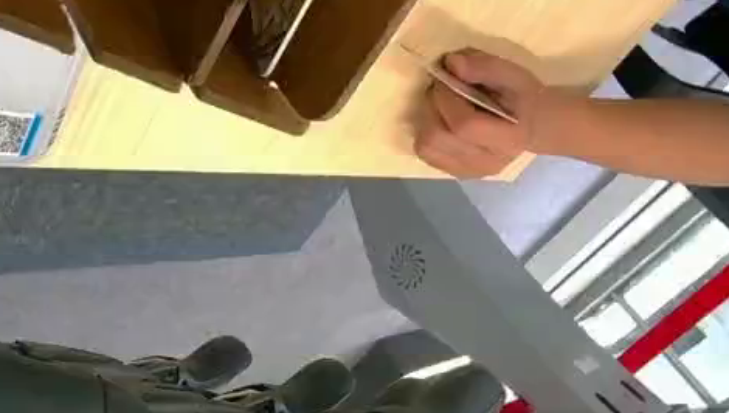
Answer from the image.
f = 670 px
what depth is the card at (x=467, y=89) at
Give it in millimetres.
429 millimetres

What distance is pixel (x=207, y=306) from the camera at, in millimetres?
2101 millimetres

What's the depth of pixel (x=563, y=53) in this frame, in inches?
20.0 inches

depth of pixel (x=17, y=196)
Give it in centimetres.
130.5 centimetres

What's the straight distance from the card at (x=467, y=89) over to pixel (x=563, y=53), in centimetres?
12.0 centimetres

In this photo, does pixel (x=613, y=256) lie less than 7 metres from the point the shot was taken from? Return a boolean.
True

